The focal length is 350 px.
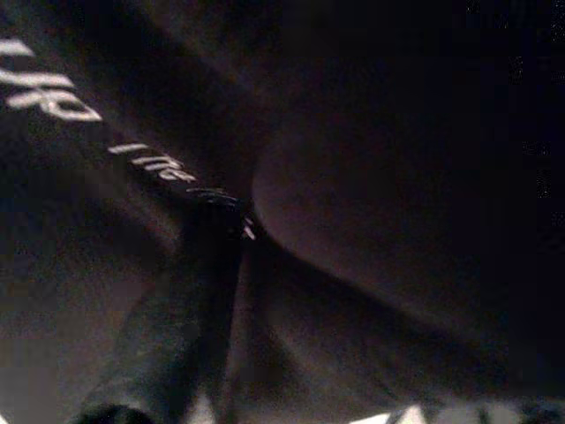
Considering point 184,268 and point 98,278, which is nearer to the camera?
point 184,268

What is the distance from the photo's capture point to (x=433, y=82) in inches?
2.97

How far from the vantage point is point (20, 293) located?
97 mm

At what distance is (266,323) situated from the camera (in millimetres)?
100

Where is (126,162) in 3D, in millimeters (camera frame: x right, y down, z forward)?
(-37, -13, 82)

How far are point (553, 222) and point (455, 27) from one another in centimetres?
4.8

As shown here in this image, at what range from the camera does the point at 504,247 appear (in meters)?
0.082

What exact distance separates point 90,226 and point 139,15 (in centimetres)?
5.5

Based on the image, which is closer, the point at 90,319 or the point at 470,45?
the point at 470,45

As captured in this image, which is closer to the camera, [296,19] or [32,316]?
[296,19]

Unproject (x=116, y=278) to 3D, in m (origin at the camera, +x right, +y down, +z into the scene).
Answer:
(-0.049, 0.018, 0.103)

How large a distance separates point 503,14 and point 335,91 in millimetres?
35

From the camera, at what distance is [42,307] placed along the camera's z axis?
101 millimetres

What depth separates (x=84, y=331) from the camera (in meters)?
0.107

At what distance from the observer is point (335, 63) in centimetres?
7.6

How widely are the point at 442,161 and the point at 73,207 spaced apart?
9.1 cm

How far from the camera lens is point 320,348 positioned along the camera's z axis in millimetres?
98

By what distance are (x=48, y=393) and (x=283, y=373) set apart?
0.248 ft

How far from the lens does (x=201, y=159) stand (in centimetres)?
7.6

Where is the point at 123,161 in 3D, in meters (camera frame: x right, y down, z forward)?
(-0.037, -0.013, 0.082)

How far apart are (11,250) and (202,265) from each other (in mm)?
54
